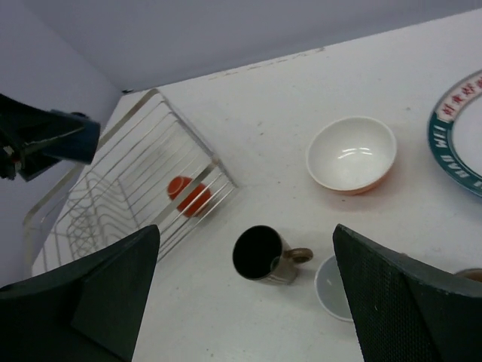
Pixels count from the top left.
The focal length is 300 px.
the pattern-rimmed plate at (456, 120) depth estimate ... 36.1 cm
camera range to the brown mug at (263, 258) ... 40.6 cm
the brown mug at (263, 258) sideways distance from gripper ... 2.4 cm right
end effector lateral offset to the pattern-rimmed plate ... 25.9 cm right
